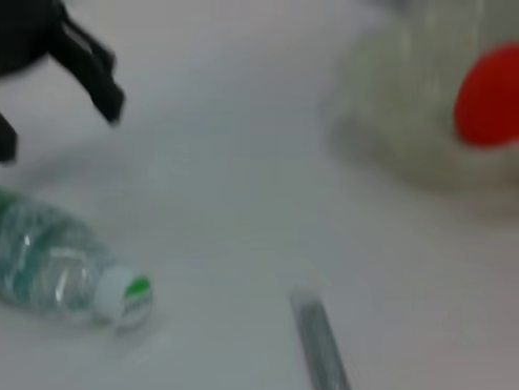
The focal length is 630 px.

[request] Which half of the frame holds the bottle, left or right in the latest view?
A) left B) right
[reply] A
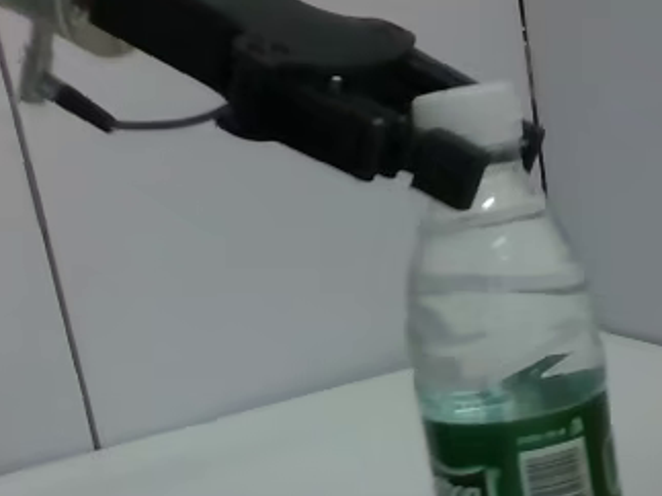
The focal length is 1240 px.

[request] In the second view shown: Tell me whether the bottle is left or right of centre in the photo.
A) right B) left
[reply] A
